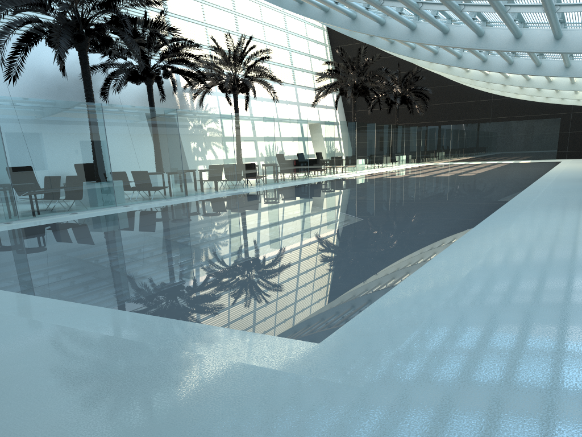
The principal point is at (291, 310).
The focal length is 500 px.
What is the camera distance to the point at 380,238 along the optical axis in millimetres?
7402

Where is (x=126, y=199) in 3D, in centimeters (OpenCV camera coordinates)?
(-463, -313, 1395)

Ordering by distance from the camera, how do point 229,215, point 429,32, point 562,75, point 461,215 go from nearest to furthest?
point 461,215
point 229,215
point 429,32
point 562,75

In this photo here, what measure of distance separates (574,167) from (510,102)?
13.7 meters

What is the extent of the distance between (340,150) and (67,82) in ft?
42.1

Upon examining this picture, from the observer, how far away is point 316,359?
10.4ft

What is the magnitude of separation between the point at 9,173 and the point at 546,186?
1405 cm

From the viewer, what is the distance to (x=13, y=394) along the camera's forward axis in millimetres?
2801

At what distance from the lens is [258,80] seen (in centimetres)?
2473

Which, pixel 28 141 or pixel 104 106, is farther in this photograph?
pixel 104 106

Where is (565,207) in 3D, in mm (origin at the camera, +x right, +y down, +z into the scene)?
(5286, -1980, 9551)

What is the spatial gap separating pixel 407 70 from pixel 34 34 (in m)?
31.0

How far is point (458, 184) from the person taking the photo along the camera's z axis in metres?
16.9

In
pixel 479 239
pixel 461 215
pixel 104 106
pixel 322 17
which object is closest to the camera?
pixel 479 239

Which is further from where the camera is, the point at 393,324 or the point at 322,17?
the point at 322,17

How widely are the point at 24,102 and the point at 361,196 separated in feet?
28.3

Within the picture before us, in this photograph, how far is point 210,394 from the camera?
8.86 feet

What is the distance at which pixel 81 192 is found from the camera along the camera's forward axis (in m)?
12.7

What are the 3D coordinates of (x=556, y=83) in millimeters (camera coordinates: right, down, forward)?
(12261, -10506, 22914)

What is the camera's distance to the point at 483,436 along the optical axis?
2.20 meters

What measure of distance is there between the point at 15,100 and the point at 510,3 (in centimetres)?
1089

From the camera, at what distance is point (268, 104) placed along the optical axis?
3145 cm

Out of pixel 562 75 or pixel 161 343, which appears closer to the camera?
pixel 161 343
